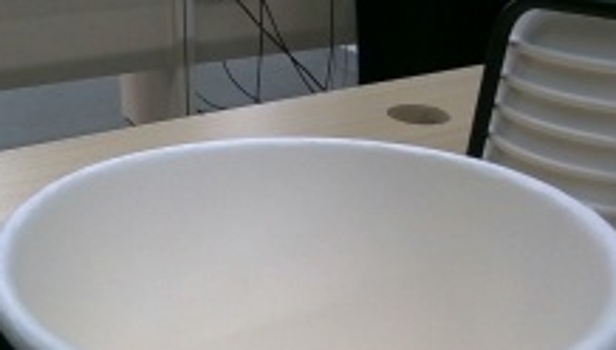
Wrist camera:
pixel (603, 207) range from camera - 22.2 cm.
pixel (83, 60) range from camera - 146.7 cm.
pixel (425, 83) range from camera - 56.7 cm.
pixel (278, 215) range from camera - 11.3 cm.
